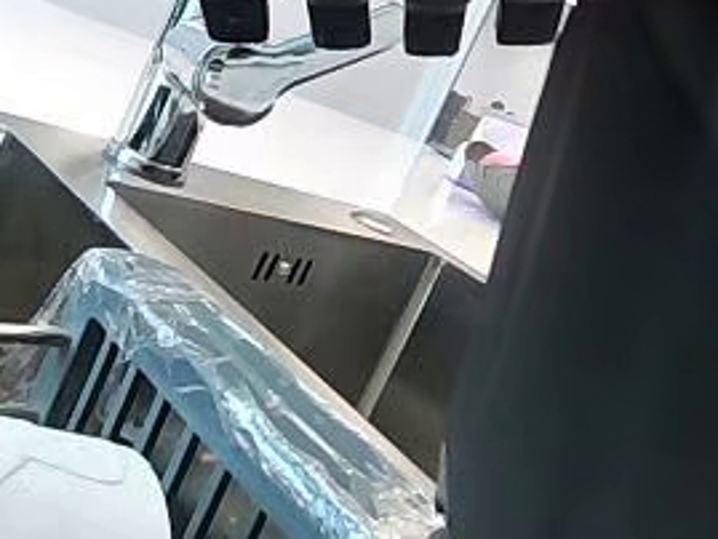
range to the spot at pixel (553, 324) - 6.1 cm
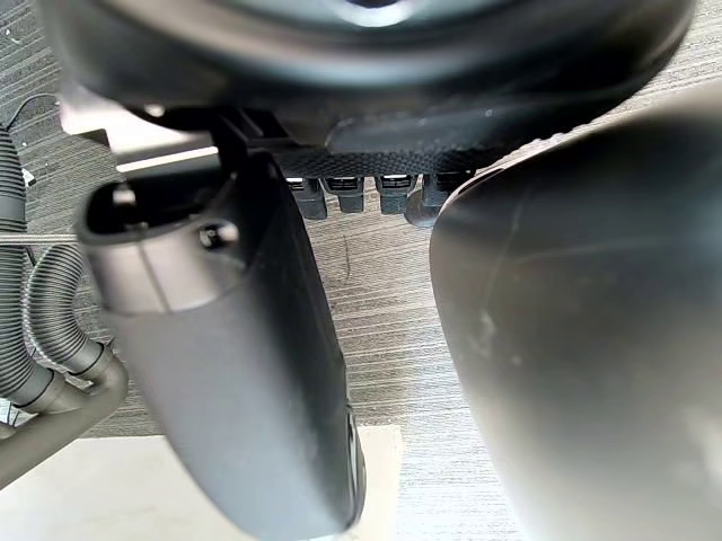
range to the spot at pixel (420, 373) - 73.6 cm
